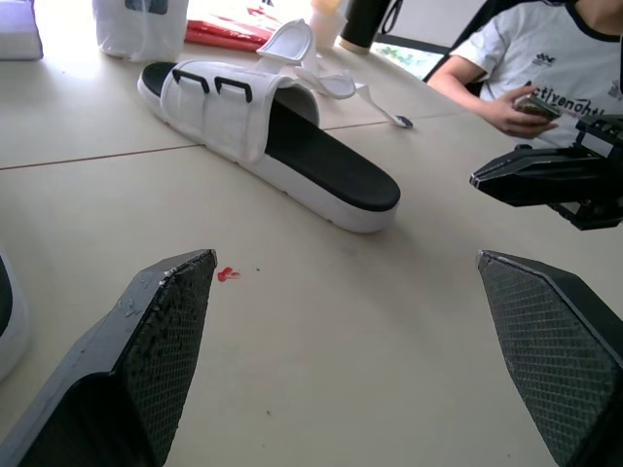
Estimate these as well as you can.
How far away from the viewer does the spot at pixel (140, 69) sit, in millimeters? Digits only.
358
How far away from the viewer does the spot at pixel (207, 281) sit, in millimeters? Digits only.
96
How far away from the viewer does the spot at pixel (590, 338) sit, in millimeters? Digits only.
62
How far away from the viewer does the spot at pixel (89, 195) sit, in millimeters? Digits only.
220
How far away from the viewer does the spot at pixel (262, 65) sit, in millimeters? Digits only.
319
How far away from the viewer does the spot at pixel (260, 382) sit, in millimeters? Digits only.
166
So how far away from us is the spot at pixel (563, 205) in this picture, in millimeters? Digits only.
216
